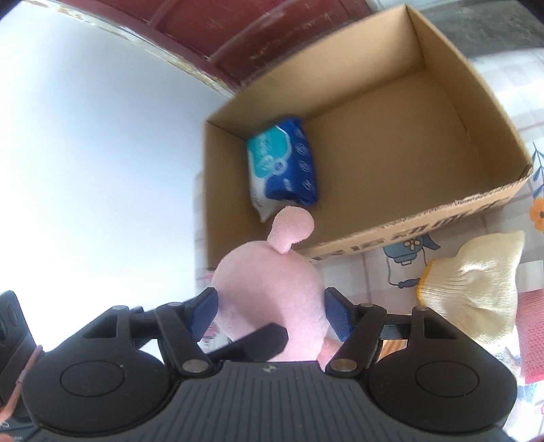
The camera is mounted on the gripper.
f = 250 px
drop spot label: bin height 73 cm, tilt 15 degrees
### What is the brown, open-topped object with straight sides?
A cardboard box

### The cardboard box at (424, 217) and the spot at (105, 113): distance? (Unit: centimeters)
It's about 90.3 cm.

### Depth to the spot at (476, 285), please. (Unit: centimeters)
15.2 cm, roughly.

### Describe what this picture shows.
A black gripper holds a round pink object in front of an open cardboard box with a blue and white packet inside, with cloth-like items lying on a patterned surface to the right.

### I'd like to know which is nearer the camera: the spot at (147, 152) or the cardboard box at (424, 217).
The cardboard box at (424, 217), it seems.

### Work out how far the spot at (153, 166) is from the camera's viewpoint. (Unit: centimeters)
It's 77.4 cm away.

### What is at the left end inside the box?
A blue and white packet

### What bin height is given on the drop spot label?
The bin height is given as 73 cm.

